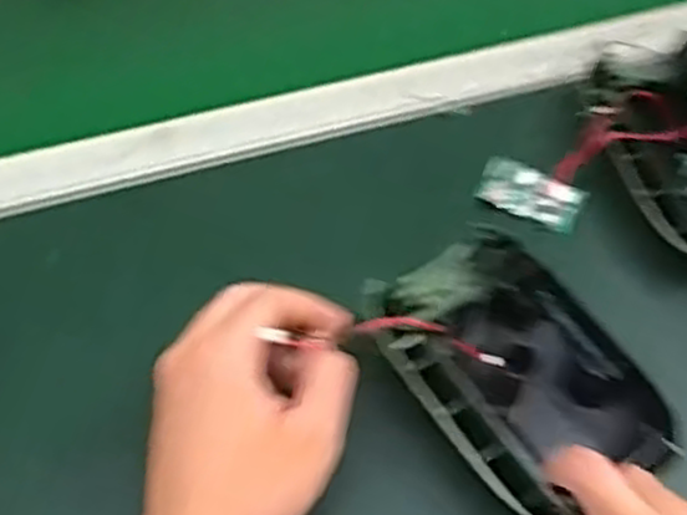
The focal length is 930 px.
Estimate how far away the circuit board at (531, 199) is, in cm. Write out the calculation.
Edges: (482, 173), (578, 215)
Physical size ≈ 6.3 cm
Apparent size = √((578 - 482)² + (215 - 173)²) = 105 px
Depth = focal length · physical size / apparent size = 930 · 6.3 / 105 = 55.8 cm
